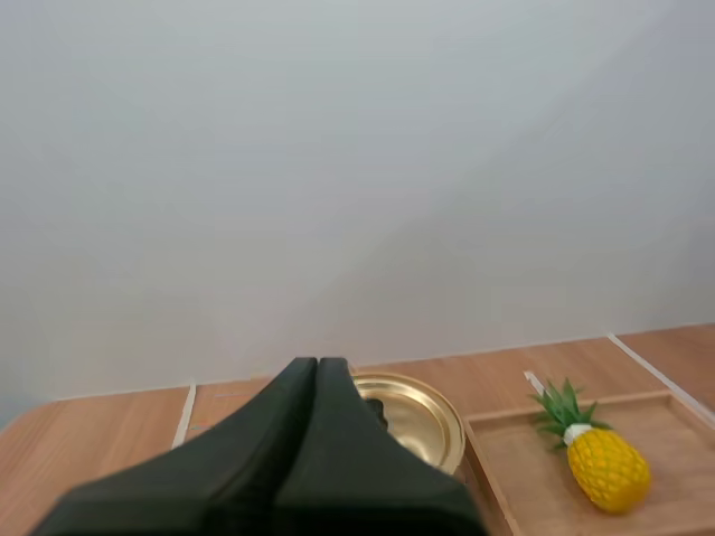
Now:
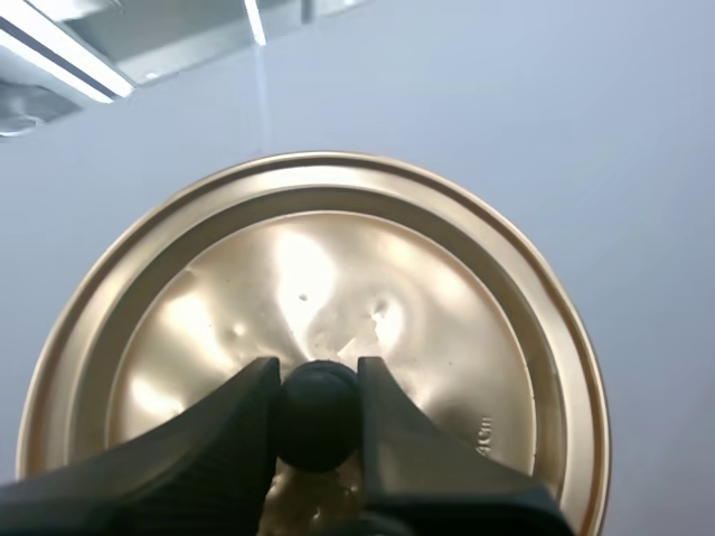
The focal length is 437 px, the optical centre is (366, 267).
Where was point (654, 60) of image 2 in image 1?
out of view
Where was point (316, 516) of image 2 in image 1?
out of view
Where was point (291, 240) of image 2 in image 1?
out of view
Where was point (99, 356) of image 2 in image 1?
out of view
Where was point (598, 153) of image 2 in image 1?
out of view
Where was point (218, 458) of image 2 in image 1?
on the gripper
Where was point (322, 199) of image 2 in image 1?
out of view
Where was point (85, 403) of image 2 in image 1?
out of view
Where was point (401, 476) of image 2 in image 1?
on the gripper
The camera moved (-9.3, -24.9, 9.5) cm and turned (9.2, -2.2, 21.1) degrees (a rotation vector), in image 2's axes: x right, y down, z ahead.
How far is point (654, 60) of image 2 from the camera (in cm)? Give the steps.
Same point in image 1: out of view, so can't triangulate
Depth by eye ≈ 35.7 cm
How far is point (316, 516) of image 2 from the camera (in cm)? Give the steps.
Same point in image 1: out of view, so can't triangulate
Depth by eye ≈ 12.6 cm
